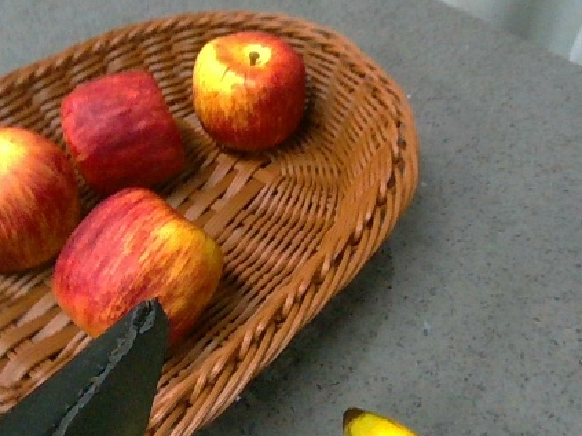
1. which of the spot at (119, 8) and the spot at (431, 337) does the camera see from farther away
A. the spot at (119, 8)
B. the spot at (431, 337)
A.
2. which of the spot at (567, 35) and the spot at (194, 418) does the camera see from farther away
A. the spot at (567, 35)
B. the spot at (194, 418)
A.
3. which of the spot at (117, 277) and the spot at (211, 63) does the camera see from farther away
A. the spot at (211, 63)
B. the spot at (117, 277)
A.
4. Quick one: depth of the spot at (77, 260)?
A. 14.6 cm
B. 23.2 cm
B.
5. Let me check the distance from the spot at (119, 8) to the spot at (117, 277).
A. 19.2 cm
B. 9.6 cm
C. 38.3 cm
C.
